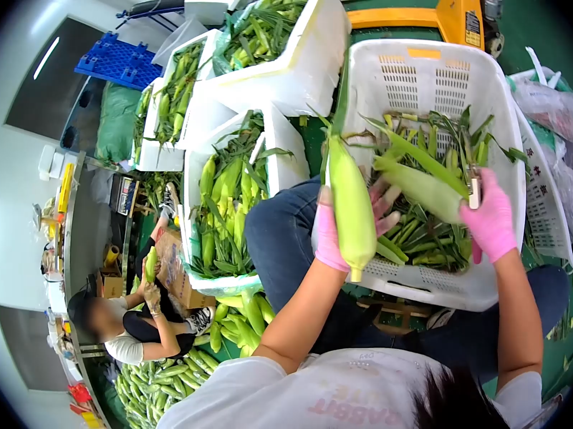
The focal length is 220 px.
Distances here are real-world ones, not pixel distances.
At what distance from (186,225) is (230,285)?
1.050 feet

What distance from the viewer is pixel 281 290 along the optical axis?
1.423 feet

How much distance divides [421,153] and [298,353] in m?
0.39

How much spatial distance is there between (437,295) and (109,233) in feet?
9.61

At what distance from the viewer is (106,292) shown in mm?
1387

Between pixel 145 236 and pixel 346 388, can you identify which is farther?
pixel 145 236

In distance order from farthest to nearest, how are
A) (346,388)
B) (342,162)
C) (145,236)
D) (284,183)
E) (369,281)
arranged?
(145,236), (284,183), (369,281), (342,162), (346,388)

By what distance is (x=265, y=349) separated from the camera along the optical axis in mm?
336

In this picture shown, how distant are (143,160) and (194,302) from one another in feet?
2.86

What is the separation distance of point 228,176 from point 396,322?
0.85 metres

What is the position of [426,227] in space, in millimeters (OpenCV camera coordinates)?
(427, 42, 571)

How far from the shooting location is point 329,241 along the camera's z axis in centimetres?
33.2

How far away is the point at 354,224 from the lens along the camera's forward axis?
0.30 m

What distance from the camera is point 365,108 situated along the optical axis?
624 mm

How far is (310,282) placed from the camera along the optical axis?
0.36 metres

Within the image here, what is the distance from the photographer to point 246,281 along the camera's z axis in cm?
61.5

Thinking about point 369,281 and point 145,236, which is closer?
point 369,281

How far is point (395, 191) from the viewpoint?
1.050 feet

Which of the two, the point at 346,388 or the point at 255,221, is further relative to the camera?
the point at 255,221

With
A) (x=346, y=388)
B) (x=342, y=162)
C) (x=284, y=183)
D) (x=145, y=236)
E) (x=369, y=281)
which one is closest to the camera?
(x=346, y=388)

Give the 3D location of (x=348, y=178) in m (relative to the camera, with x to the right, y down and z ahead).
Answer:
(0.092, -0.053, 0.318)

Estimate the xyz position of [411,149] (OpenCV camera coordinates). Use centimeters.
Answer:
(18.3, -9.5, 27.4)

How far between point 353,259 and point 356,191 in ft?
0.32
